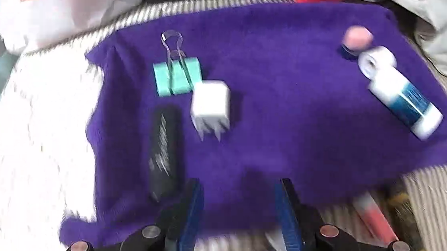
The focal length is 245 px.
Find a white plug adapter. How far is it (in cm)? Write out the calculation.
Location: (210, 106)
Edges: (209, 133), (210, 80)
Size in pixels = sqrt((210 - 209)**2 + (133 - 80)**2) = 53 px
Real size ~ 4.3 cm
Depth = focal length * real size / size in pixels = 245 * 4.3 / 53 = 19.9 cm
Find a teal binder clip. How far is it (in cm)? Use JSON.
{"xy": [177, 78], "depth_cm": 21.4}
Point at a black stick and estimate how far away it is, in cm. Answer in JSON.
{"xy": [164, 153], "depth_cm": 17.7}
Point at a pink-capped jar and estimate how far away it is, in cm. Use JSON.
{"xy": [356, 41], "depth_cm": 23.1}
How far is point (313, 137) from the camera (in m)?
0.201
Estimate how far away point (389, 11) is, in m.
0.254
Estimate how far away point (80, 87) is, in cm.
22.9
